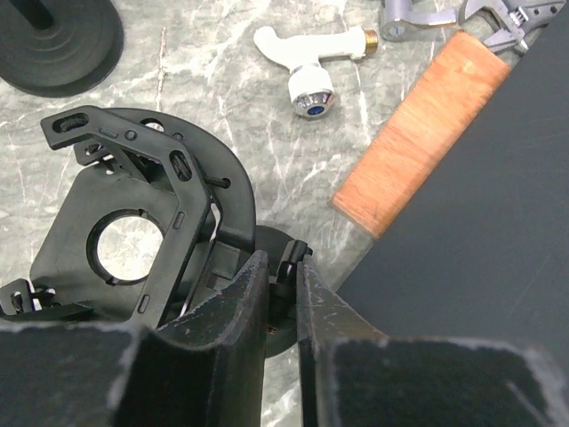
Could you check which is nearer to the camera, the point at <194, 376> or the point at <90, 79>?
A: the point at <194, 376>
B: the point at <90, 79>
A

Could you check which is nearer to the camera, the point at <464, 156> or the point at <178, 156>?
A: the point at <464, 156>
B: the point at <178, 156>
B

Could you check which is nearer to the camera, the point at <227, 116> or the point at <391, 259>?
A: the point at <227, 116>
B: the point at <391, 259>
B

Check whether the distance from the camera to the point at <141, 246> exceeds 60 cm.
A: Yes
B: No
B

